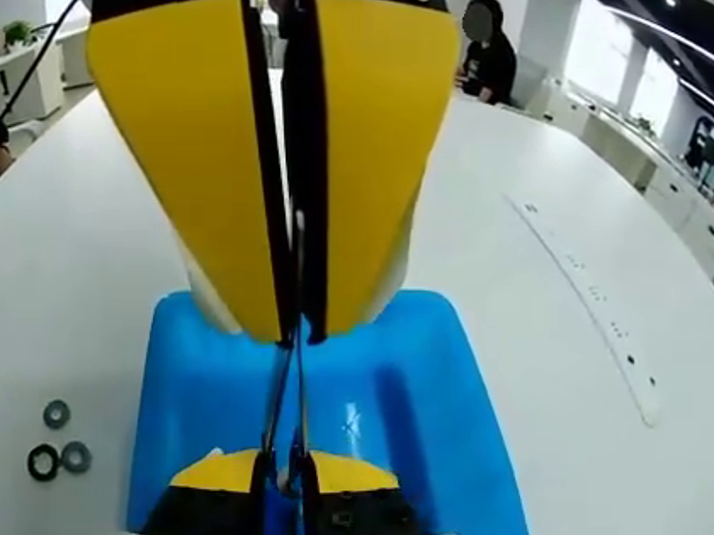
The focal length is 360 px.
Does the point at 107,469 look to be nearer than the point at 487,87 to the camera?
Yes

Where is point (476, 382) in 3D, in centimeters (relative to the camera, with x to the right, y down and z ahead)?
(4.6, 4.2, 12.4)

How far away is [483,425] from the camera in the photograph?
0.12 metres

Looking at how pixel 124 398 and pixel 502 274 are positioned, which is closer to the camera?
pixel 124 398

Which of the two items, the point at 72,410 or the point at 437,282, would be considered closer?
the point at 72,410

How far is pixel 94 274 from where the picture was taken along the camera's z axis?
0.596 feet

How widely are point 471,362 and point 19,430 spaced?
0.21 meters

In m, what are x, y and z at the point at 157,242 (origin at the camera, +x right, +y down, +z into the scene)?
(-0.132, -0.019, 0.214)

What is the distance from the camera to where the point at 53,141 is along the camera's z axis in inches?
12.05

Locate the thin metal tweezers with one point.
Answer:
(301, 388)

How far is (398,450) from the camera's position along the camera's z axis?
0.15 meters

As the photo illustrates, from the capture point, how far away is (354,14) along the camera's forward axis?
0.04 m

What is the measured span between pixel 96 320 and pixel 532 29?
433.1 centimetres

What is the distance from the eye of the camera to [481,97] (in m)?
1.85

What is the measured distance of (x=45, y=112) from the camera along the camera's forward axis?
6.555ft

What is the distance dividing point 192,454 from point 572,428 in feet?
0.69

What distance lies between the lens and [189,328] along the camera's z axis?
12.5cm

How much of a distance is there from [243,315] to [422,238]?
24.4 cm
